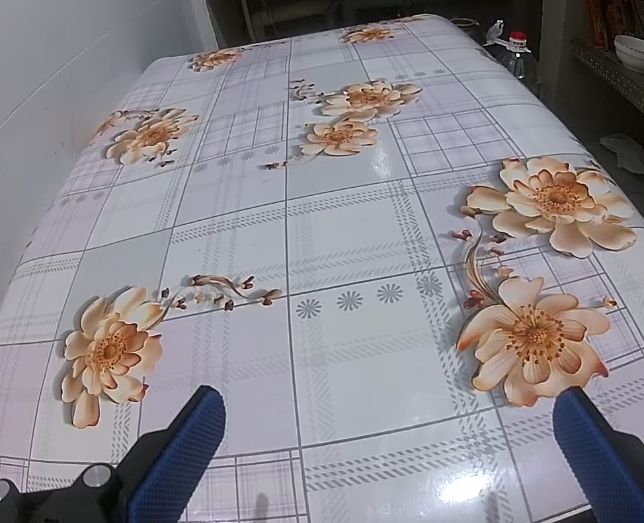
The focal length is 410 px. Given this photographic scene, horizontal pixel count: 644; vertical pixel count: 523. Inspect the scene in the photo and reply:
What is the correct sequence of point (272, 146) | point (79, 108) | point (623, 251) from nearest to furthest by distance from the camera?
point (623, 251), point (272, 146), point (79, 108)

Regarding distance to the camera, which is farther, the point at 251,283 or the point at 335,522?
the point at 251,283

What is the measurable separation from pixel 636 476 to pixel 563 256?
0.659 ft

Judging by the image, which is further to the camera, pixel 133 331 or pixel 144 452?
pixel 133 331

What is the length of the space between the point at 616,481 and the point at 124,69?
0.821 metres

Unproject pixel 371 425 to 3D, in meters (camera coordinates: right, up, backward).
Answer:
(0.023, -0.080, -0.186)

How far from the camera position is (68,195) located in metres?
0.400

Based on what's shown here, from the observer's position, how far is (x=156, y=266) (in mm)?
296

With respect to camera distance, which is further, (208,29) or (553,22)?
(208,29)

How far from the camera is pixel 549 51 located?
0.888 metres

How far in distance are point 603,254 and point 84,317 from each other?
374mm

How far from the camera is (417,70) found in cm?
45.4

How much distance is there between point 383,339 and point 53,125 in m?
0.511

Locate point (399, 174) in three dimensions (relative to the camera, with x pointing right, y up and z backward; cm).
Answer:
(6.0, 6.9, -31.3)

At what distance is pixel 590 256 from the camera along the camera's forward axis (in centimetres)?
22.0

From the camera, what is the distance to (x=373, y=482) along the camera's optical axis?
0.167m

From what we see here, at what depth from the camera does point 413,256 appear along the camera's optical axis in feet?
0.825

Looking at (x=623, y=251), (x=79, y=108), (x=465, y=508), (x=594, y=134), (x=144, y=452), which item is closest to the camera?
(x=144, y=452)

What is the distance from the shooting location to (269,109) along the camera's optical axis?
1.448 ft

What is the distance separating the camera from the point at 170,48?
0.838m

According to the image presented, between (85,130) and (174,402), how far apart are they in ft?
1.608

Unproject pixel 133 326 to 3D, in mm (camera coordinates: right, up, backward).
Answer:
(-132, -43, -260)

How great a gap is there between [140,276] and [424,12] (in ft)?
4.496
